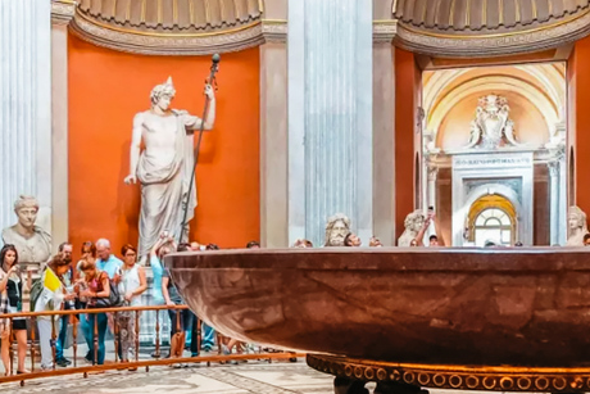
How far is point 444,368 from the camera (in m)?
3.05

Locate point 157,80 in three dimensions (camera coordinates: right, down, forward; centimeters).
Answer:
(-194, -164, 1222)

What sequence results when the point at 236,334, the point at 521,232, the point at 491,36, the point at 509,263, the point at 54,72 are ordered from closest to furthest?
the point at 509,263 → the point at 236,334 → the point at 54,72 → the point at 491,36 → the point at 521,232

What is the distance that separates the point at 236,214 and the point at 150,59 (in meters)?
2.50

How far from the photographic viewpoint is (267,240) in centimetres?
1165

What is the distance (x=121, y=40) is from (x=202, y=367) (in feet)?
19.5

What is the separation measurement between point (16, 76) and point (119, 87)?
226 centimetres

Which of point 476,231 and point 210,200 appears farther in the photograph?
point 476,231

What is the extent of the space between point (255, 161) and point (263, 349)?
4.10 meters

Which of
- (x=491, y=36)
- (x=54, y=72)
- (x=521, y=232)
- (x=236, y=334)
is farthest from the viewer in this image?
(x=521, y=232)

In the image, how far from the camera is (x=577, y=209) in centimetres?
1158

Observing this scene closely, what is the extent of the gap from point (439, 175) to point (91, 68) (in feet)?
48.7

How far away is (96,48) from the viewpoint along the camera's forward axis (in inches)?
461

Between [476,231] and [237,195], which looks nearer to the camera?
[237,195]

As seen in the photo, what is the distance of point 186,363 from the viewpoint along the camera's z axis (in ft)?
25.0

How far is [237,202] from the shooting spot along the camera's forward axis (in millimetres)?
12193

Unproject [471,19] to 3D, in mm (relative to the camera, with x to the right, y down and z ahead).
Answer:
(2554, -2571, 12906)

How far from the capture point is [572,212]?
11.6m

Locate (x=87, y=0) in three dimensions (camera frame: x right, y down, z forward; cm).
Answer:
(-275, -261, 1149)

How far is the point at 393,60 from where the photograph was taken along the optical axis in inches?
473

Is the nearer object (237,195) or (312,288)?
(312,288)

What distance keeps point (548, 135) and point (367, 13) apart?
13.5 meters

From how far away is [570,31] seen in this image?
12177mm
